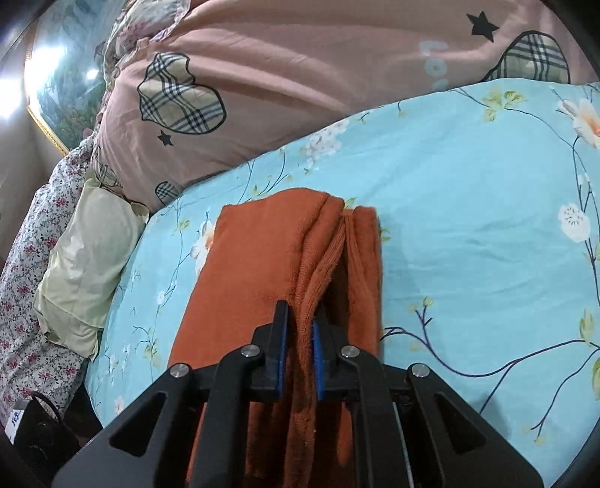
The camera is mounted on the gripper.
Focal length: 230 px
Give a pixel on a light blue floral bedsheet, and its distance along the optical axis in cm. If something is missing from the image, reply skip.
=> (468, 210), 14 cm
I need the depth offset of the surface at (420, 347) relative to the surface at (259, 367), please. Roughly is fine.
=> approx. 5 cm
